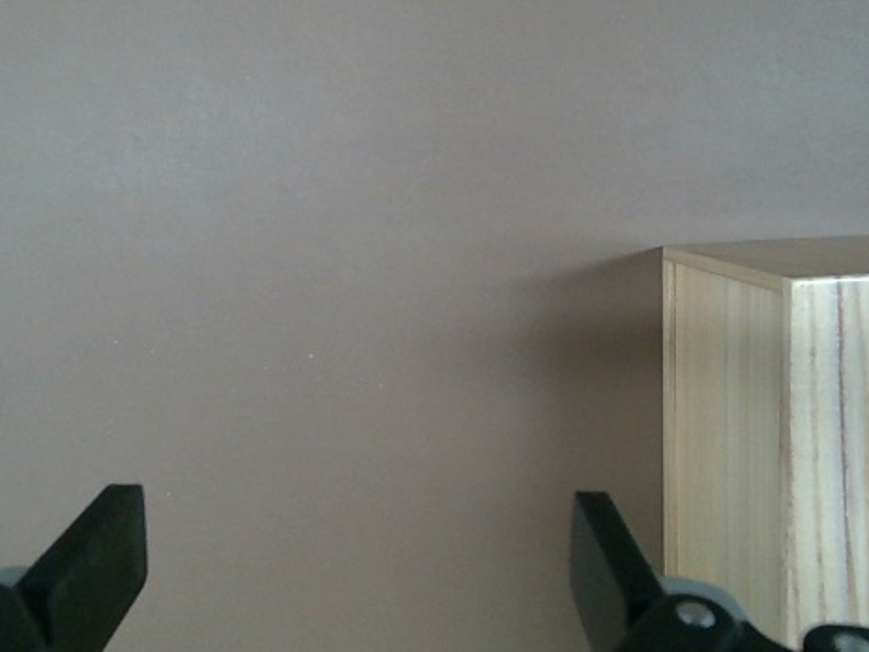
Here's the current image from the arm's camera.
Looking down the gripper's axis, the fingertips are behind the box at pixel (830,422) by 25.6 centimeters.
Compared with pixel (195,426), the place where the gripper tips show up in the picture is lower.
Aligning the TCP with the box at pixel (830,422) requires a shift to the right.
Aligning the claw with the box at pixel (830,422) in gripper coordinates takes 26.0 centimeters right and 5.6 centimeters down.
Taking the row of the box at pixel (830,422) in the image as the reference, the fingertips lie below it.
